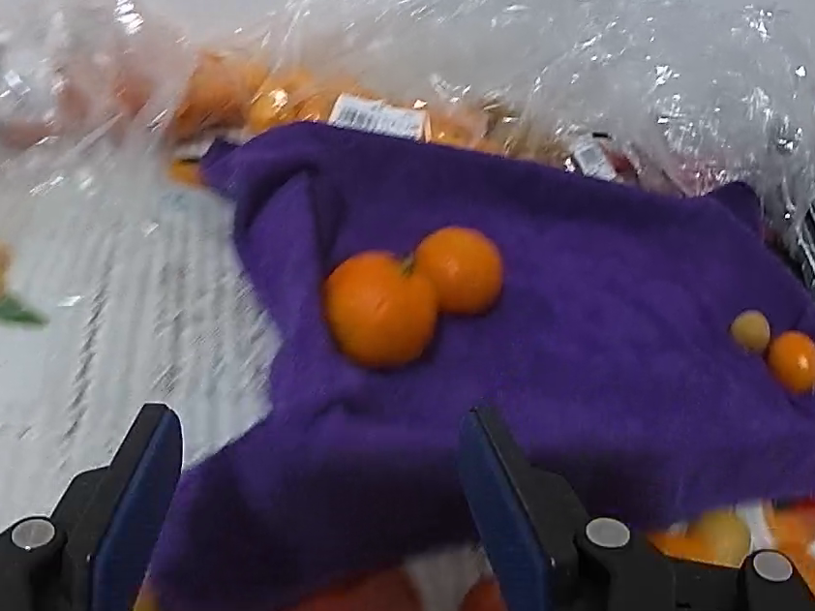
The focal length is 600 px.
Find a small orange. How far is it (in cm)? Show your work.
Pixel: (461, 259)
Edge pixels: (437, 230), (488, 308)
Span in pixels = √((488 - 437)² + (308 - 230)²) = 93 px
Actual span ≈ 4.0 cm
Depth = focal length · actual span / span in pixels = 600 · 4.0 / 93 = 25.8 cm
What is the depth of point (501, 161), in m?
0.335
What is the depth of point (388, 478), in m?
0.147
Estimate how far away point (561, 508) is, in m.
0.079
